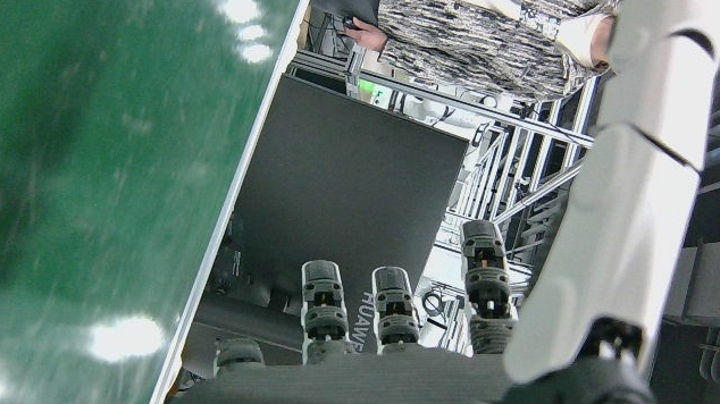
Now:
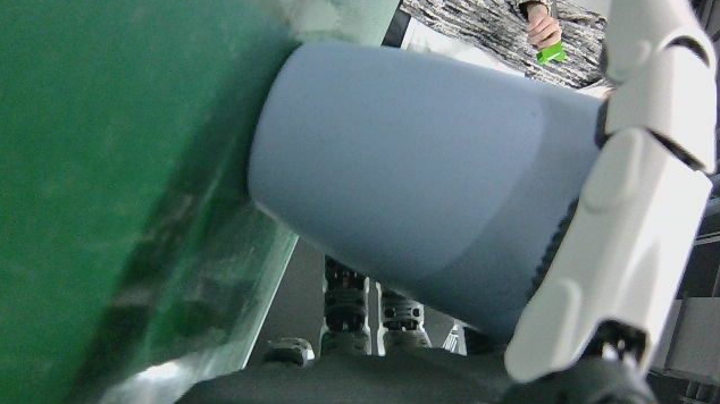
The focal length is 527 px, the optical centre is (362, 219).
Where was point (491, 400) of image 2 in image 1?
on the gripper
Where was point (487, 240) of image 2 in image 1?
out of view
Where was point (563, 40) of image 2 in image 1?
out of view
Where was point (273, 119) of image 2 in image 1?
out of view
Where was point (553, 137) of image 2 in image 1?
out of view
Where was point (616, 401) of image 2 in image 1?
on the gripper
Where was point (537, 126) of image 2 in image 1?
out of view
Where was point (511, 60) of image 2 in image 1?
out of view
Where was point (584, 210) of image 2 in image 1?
moved
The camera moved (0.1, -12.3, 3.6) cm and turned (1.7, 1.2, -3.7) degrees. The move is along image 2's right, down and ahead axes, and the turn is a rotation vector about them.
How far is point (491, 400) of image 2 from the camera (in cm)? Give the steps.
Match in image 1: it moves with the camera, so can't triangulate
Depth by eye: about 9.5 cm
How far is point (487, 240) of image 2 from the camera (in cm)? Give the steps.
Match in image 1: out of view, so can't triangulate
Depth by eye: about 10.6 cm
